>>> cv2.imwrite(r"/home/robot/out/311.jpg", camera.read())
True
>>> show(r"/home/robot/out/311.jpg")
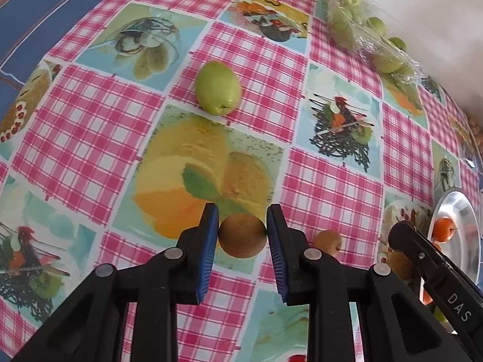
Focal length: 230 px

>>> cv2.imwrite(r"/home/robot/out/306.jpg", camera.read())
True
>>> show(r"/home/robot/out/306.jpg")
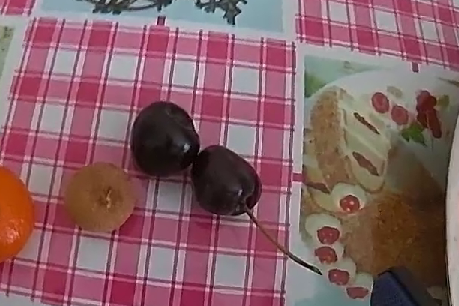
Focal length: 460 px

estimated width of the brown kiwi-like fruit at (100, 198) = 2.6 centimetres
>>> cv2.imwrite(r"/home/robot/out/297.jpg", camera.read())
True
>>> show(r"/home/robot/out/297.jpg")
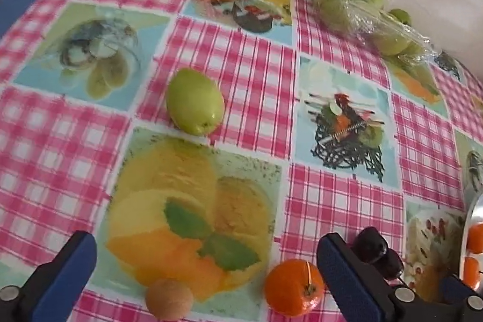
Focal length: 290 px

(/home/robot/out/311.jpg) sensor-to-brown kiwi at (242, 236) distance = 10.8 centimetres
